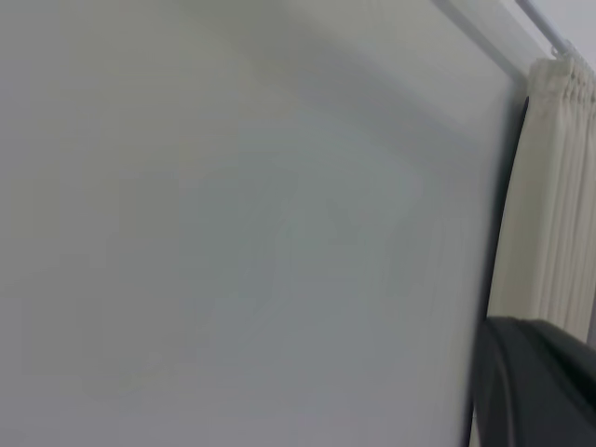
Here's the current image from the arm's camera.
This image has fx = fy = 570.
Input: How much more depth does the surface at (535, 195) have than the surface at (101, 136)? Reply in plain English.
Output: About 62.1 cm.
Input: Verify: the surface at (219, 99) has smaller depth from the camera than the surface at (20, 60). True or false?
Output: false
Input: Please tell me the depth of the surface at (72, 187) as seen from the camera. Reply in plain English.
Output: Close to 57.0 cm.
Input: What distance is the surface at (202, 215) from the camera at? Reply in plain English.
Output: The camera is 66.5 cm from the surface at (202, 215).
Input: Range to the surface at (306, 163)? Reply in plain English.
Output: Roughly 79.5 cm.
